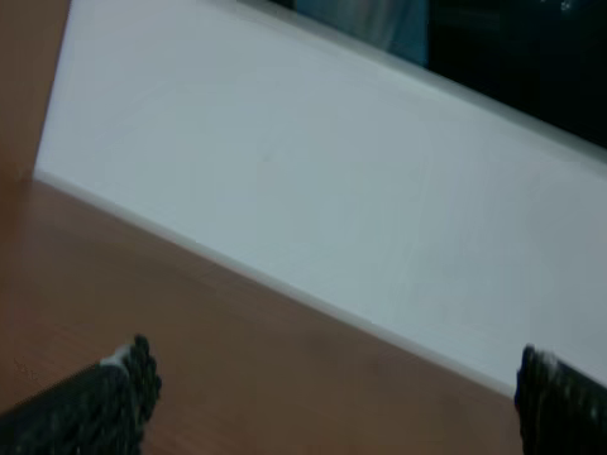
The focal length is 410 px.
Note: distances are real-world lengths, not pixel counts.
> Q: distance between pixel (578, 325) and pixel (606, 378)?
I'd say 3.9 in.
> what depth is pixel (228, 249) at
The camera is 26.5 in from pixel (228, 249).
> For this image, determine the depth of pixel (606, 378).
Estimated at 23.0 in.
> Which one's further back, pixel (484, 173) or pixel (273, 258)?
It would be pixel (273, 258).
